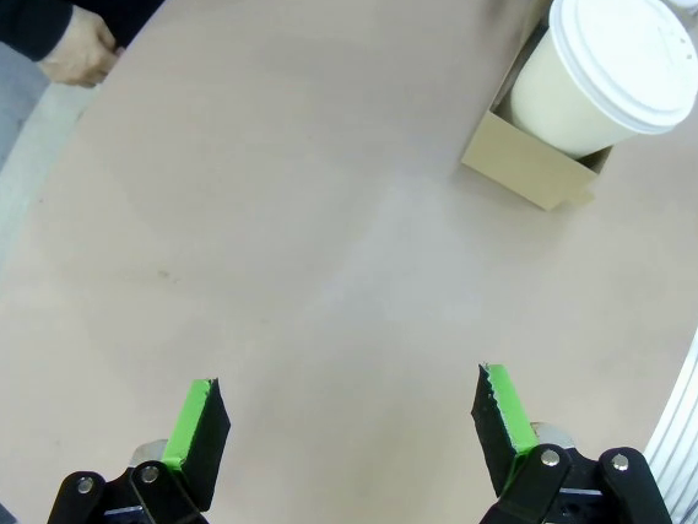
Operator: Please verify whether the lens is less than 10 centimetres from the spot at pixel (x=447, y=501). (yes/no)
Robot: no
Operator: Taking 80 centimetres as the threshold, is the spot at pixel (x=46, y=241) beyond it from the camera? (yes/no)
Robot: no
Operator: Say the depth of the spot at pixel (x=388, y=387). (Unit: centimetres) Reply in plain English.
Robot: The spot at pixel (x=388, y=387) has a depth from the camera of 32.4 centimetres.
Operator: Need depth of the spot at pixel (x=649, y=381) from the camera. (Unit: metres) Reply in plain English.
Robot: Seen from the camera, the spot at pixel (x=649, y=381) lies at a depth of 0.313 metres.
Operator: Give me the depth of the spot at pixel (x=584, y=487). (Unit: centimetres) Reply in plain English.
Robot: In this image, the depth of the spot at pixel (x=584, y=487) is roughly 8.4 centimetres.
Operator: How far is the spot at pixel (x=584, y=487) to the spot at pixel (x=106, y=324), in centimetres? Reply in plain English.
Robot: Straight-line distance, the spot at pixel (x=584, y=487) to the spot at pixel (x=106, y=324): 36.7 centimetres.
